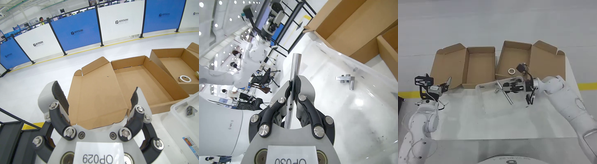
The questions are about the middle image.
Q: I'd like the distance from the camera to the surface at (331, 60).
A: 11 inches
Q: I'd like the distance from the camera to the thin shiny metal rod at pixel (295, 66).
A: 5 inches
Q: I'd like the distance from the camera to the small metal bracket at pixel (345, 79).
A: 7 inches
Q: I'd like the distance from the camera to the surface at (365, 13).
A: 8 inches
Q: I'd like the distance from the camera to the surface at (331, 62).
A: 10 inches
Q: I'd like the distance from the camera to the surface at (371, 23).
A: 8 inches
